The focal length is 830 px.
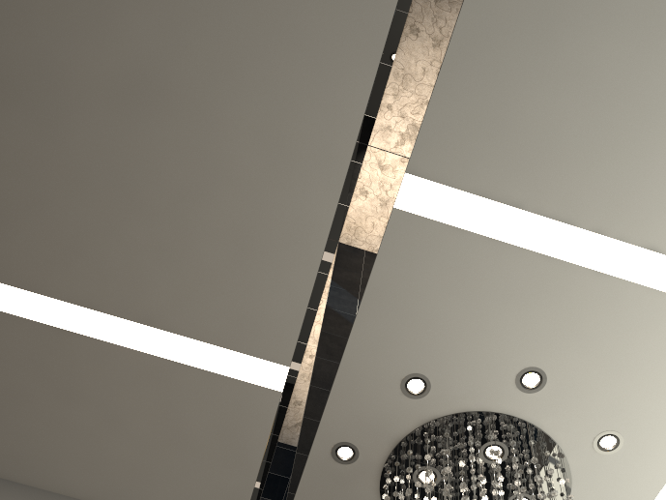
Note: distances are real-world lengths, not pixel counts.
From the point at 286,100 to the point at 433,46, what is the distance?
0.78 meters

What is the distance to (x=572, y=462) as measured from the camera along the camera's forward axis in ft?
17.8

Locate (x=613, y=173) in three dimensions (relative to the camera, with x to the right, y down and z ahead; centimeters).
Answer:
(147, -37, 469)

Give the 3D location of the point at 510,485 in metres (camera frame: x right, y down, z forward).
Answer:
(1.22, 1.56, 5.53)

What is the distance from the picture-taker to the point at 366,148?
4.75m

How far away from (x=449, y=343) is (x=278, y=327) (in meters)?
1.06

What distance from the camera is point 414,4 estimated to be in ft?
14.7

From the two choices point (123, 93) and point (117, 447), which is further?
point (117, 447)

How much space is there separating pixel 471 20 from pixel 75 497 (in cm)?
409

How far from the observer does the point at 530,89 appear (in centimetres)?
457

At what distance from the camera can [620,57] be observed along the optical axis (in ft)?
14.7

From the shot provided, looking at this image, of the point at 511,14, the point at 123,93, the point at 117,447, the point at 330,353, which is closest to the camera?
the point at 511,14

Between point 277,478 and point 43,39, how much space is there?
299 centimetres

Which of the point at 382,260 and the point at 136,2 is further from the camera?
the point at 382,260

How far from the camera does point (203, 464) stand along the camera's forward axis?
18.7 ft

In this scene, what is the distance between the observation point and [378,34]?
454 centimetres

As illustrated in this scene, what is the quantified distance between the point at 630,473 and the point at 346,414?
1.94 meters

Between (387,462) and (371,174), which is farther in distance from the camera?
(387,462)

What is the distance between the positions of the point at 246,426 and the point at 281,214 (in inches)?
59.0

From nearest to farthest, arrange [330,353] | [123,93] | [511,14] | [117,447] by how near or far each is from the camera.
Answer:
[511,14], [123,93], [330,353], [117,447]

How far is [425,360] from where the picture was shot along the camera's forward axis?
5.22 m

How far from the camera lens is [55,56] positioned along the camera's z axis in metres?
4.71

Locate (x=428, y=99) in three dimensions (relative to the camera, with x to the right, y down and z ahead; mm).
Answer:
(484, -731, 4633)
